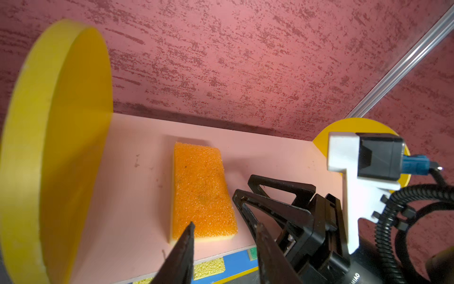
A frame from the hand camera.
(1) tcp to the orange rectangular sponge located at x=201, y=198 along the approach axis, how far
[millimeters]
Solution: ~72 millimeters
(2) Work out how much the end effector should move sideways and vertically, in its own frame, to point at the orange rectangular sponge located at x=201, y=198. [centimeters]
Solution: 2.5 centimeters to the left and 4.6 centimeters down
